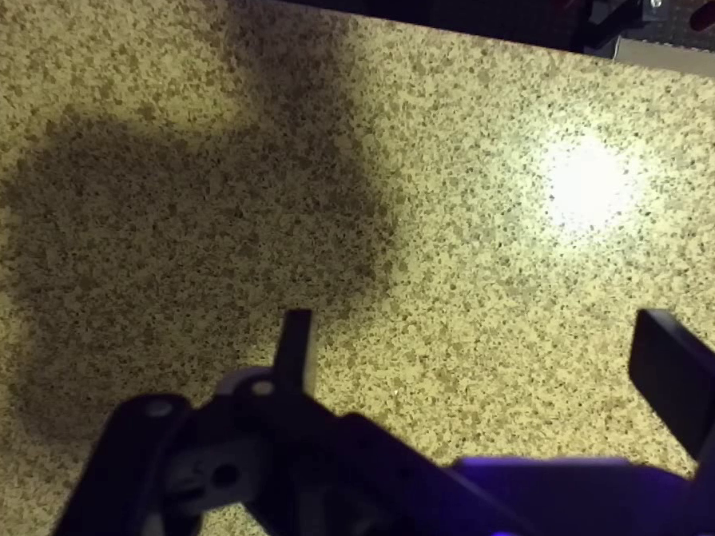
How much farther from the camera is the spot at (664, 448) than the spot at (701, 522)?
35.3cm
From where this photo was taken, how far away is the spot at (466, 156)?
40.9cm
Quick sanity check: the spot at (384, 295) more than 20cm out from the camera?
Yes
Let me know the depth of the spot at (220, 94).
41.8cm
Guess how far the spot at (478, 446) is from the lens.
43.7cm
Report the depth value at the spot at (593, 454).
44.4cm
